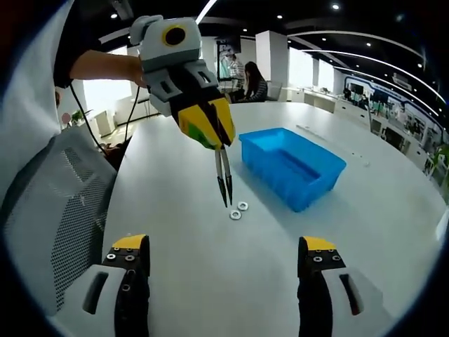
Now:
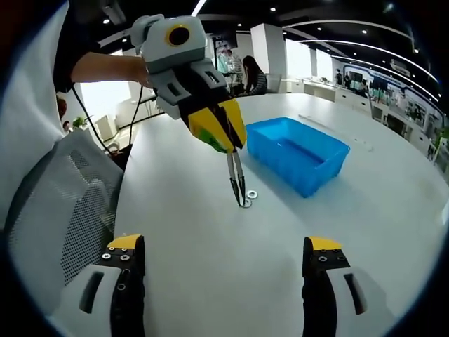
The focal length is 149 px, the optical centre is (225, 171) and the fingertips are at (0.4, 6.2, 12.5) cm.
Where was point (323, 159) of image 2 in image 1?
[318, 172]
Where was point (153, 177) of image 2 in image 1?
[146, 179]
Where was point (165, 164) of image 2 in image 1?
[159, 166]
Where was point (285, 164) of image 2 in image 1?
[278, 177]
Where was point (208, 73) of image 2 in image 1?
[200, 73]
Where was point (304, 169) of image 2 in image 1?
[297, 182]
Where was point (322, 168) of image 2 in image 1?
[316, 183]
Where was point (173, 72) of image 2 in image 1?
[167, 71]
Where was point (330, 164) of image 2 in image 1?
[325, 178]
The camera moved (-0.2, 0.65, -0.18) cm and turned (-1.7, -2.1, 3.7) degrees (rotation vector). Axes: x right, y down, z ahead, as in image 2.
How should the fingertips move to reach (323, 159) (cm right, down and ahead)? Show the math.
Match in image 1: (318, 172)
Lens distortion: too large to triangulate
Estimated depth ≈ 23.4 cm
Right of the camera ≈ 18.5 cm
Down from the camera ≈ -2.3 cm
From the fingertips = (right, down, depth) − fingertips = (18.5, -2.3, 23.4) − (0.4, 6.2, 12.5) = (18.1, -8.5, 10.9) cm
Between the fingers? no
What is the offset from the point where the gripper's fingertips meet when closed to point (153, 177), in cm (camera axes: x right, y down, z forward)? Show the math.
Match in image 1: (146, 179)
Lens distortion: small
Corrected for the turn = (146, 179) rotated by (1.7, 2.1, -3.7) degrees = (154, 179)
Parallax in y = 179 − 177 = 2 px, too small to triangulate
Estimated depth ≈ 25.3 cm
Right of the camera ≈ -13.3 cm
Down from the camera ≈ 1.2 cm
From the fingertips = (right, down, depth) − fingertips = (-13.3, 1.2, 25.3) − (0.4, 6.2, 12.5) = (-13.7, -5.0, 12.8) cm
Between the fingers? no
